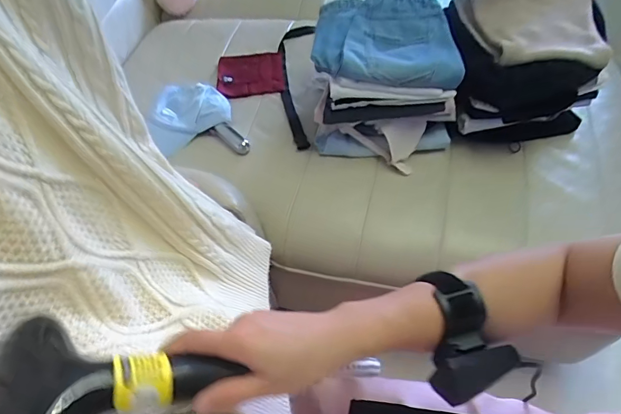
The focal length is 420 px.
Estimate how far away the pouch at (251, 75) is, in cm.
110.8
